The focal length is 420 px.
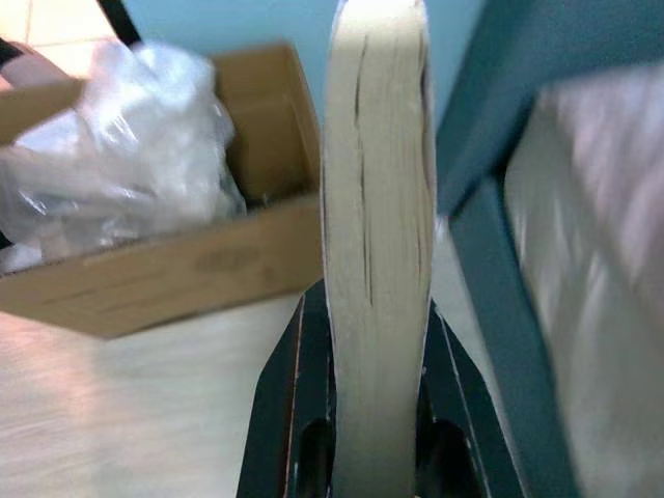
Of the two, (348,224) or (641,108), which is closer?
(348,224)

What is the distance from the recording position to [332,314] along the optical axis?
2.70 inches

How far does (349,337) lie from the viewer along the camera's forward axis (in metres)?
0.068

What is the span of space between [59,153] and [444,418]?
1.686 ft

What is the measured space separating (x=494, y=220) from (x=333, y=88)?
0.695 meters

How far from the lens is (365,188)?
2.69 inches

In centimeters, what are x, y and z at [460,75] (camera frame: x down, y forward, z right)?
(-23.9, 59.2, 17.5)

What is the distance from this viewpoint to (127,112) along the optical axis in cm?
43.5

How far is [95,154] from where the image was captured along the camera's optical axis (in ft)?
1.471

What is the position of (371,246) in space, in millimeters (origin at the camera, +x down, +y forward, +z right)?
(0, 68, 6)

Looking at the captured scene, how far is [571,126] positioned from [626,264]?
0.179 m

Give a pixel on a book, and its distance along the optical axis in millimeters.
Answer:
(376, 208), 68 millimeters

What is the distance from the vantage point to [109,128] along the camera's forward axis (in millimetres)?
435

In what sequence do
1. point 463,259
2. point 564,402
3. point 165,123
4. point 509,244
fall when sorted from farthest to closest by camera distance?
point 463,259, point 509,244, point 564,402, point 165,123

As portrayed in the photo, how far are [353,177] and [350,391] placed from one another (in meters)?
0.035

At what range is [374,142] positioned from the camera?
0.225 ft

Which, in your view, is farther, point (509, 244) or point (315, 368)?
point (509, 244)

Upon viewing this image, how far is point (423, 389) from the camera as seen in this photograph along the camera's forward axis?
0.226 ft
